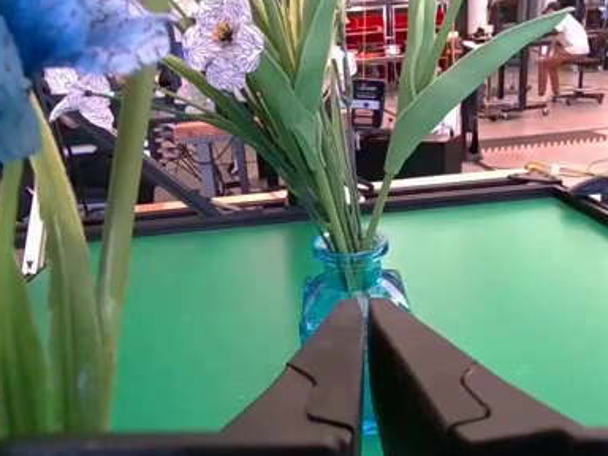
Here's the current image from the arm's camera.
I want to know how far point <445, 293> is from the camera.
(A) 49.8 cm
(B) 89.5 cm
A
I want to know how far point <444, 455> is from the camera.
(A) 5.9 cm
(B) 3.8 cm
A
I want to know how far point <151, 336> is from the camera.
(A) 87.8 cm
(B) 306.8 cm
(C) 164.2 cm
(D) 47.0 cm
D
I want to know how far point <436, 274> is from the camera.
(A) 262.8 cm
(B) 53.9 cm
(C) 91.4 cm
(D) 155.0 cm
B
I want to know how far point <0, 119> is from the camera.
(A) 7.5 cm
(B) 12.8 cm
A
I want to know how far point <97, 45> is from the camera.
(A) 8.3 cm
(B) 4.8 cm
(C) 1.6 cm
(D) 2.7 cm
A
